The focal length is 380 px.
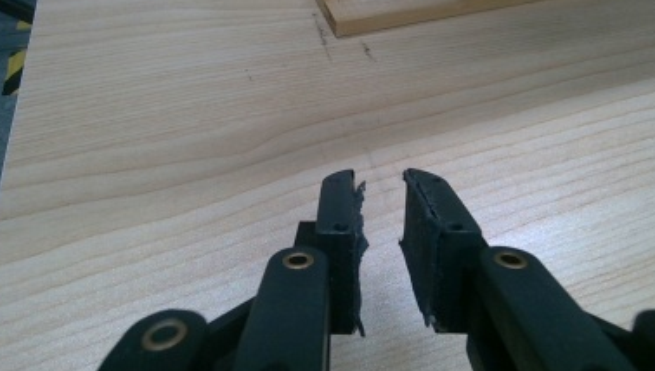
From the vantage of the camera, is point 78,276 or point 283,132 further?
point 283,132

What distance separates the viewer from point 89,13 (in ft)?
0.715

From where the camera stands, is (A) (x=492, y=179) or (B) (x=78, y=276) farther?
(A) (x=492, y=179)

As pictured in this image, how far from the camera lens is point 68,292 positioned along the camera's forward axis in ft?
0.435

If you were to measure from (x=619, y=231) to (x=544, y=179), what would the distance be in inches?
1.32

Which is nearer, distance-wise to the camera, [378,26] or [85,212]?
[85,212]

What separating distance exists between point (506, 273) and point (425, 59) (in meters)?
0.156

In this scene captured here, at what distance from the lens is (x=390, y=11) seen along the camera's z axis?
205 mm

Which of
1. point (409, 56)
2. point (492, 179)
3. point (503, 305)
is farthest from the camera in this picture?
point (409, 56)

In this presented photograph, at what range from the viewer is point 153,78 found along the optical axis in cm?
18.9

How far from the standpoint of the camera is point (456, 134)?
171mm

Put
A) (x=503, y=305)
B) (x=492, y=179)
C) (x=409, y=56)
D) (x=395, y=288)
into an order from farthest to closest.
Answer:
(x=409, y=56) > (x=492, y=179) > (x=395, y=288) > (x=503, y=305)

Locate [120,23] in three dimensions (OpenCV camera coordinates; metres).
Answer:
(-0.116, -0.091, 0.213)

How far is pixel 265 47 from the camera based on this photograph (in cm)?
20.2

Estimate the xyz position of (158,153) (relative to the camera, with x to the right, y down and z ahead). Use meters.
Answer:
(-0.073, -0.014, 0.164)

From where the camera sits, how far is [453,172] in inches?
6.27

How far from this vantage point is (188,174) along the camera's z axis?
0.158 m

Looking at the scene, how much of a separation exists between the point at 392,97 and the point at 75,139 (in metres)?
0.145

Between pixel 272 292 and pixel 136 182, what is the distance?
11.6 centimetres

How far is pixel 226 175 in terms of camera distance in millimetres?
158

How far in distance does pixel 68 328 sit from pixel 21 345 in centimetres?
1.3

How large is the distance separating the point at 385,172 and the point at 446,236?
0.285 feet

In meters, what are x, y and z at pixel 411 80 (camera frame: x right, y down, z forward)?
(0.043, -0.053, 0.189)
